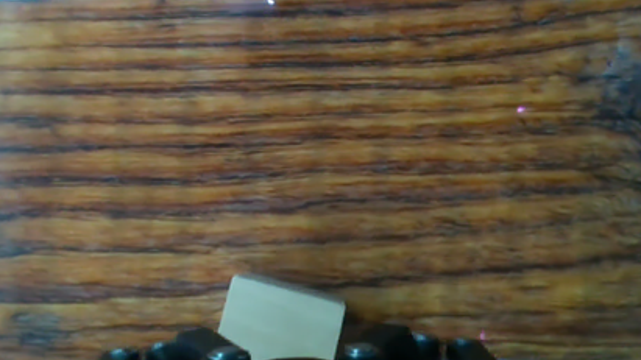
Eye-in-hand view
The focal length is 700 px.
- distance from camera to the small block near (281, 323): 36.2 cm
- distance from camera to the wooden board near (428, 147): 42.7 cm
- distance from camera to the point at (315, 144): 42.8 cm
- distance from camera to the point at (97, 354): 41.8 cm
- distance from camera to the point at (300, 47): 43.3 cm
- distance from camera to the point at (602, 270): 42.1 cm
